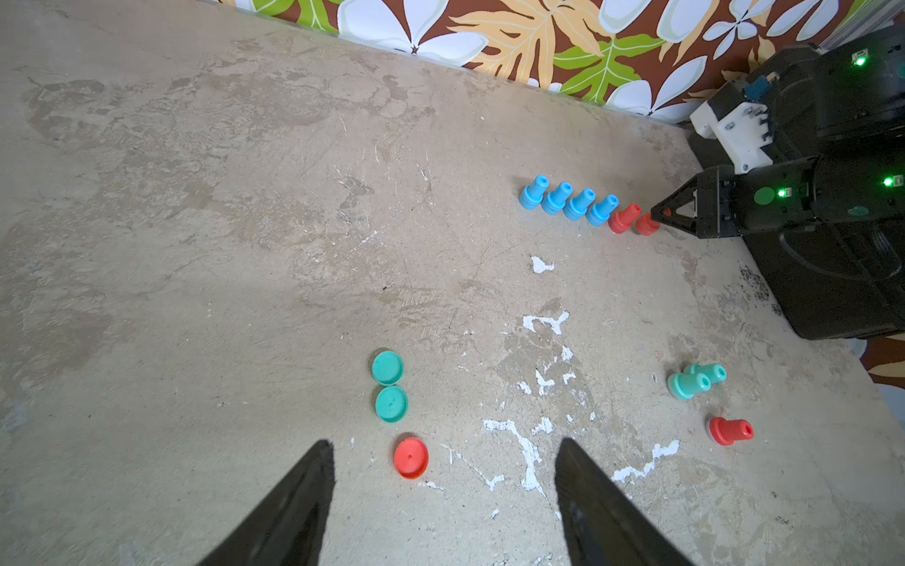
In the gripper's own frame, what is the left/right and up/down move toward the loose red cap? Answer: Move 29 millimeters left and 139 millimeters down to align with the loose red cap.
How far must I push the gripper forward so the fingertips line up with the loose red cap? Answer: Estimated 98 millimeters.
